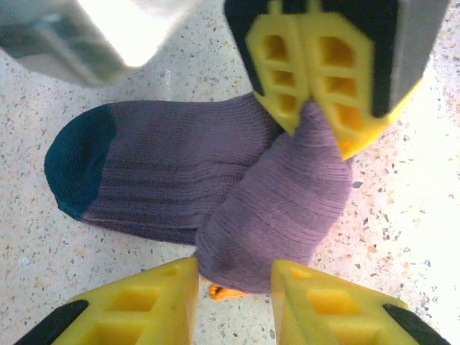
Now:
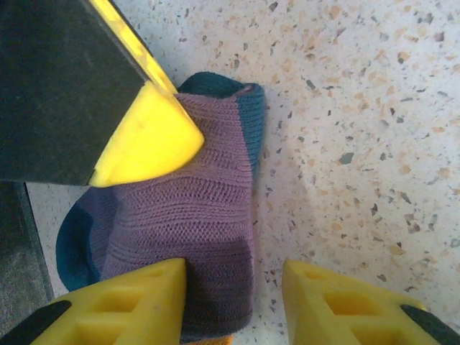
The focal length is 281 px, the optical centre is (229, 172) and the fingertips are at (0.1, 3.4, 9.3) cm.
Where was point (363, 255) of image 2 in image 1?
[349, 249]
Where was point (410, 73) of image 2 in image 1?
[407, 148]
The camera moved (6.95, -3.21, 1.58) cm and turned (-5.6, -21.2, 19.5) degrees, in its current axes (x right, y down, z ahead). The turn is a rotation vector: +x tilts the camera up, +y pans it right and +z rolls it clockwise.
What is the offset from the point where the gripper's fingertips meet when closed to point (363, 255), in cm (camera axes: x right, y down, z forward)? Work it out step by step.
Same point in image 1: (349, 249)
Lens distortion: small
Corrected for the turn = (349, 249) rotated by (5.6, 21.2, -19.5) degrees = (520, 161)
Parallax in x = 520 − 363 = 157 px
Pixels from centre = 520 − 229 = 291 px
Depth = (focal length × move right − pixels from centre × move ahead) ÷ parallax = (281 × 6.95 − 291 × 1.58) ÷ 157 = (1952.95 − 459.78) ÷ 157 = 1493.17 ÷ 157 = 9.5 cm
Right of the camera = (x − centre x) × depth ÷ focal length = (363 − 229) × 9.5 ÷ 281 = 4.5 cm
Down from the camera = (y − centre y) × depth ÷ focal length = (255 − 172) × 9.5 ÷ 281 = 2.8 cm
From the fingertips = (right, down, depth) − fingertips = (4.5, 2.8, 9.5) − (0.1, 3.4, 9.3) = (4.4, -0.6, 0.2) cm
Between the fingers? maybe
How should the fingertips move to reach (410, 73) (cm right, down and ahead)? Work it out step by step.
Same point in image 1: (407, 148)
Lens distortion: small
Corrected for the turn = (407, 148) rotated by (5.6, 21.2, -19.5) degrees = (580, -3)
Parallax in x = 580 − 410 = 170 px
Pixels from centre = 580 − 229 = 351 px
Depth = (focal length × move right − pixels from centre × move ahead) ÷ parallax = (281 × 6.95 − 351 × 1.58) ÷ 170 = (1952.95 − 554.58) ÷ 170 = 1398.37 ÷ 170 = 8.2 cm
Right of the camera = (x − centre x) × depth ÷ focal length = (410 − 229) × 8.2 ÷ 281 = 5.3 cm
Down from the camera = (y − centre y) × depth ÷ focal length = (73 − 172) × 8.2 ÷ 281 = -2.9 cm
From the fingertips = (right, down, depth) − fingertips = (5.3, -2.9, 8.2) − (0.1, 3.4, 9.3) = (5.2, -6.3, -1.1) cm
Between the fingers? no
